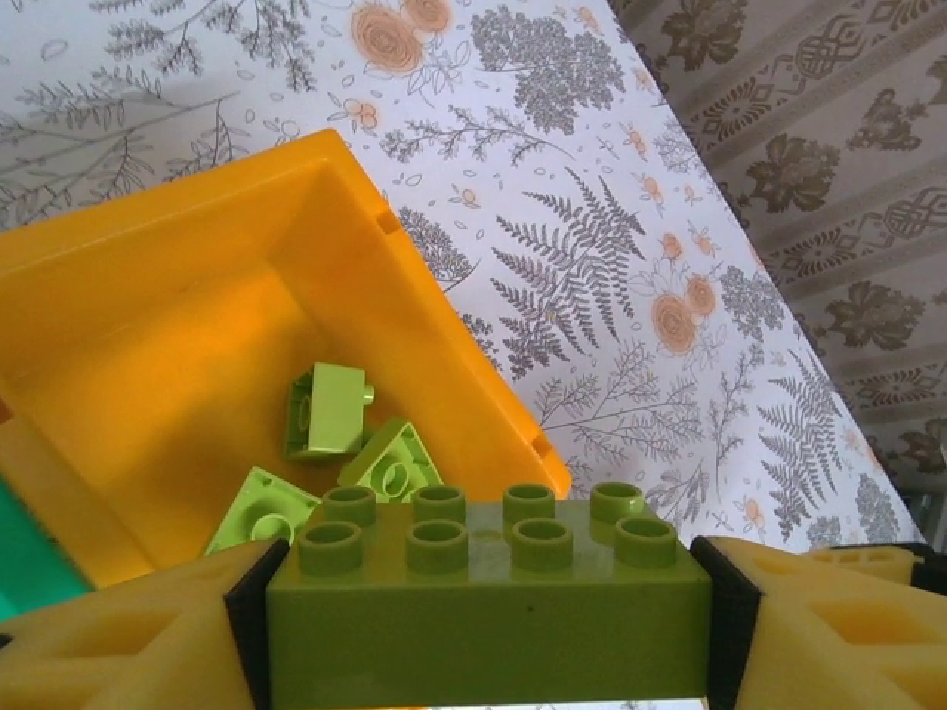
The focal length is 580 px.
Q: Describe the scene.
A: A gripper with yellow fingers holds a green toy brick close to the camera. Beyond it is an orange bin with a few smaller green bricks inside, on a white surface with a plant and flower print. A patterned brown and beige fabric or covering is visible at the upper right, and part of something green shows at the left edge.
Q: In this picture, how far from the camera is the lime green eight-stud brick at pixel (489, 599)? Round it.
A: 0.08 m
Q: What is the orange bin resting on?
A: The orange bin is resting on a white surface printed with flowers and ferns.
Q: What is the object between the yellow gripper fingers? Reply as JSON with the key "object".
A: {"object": "green toy building brick"}
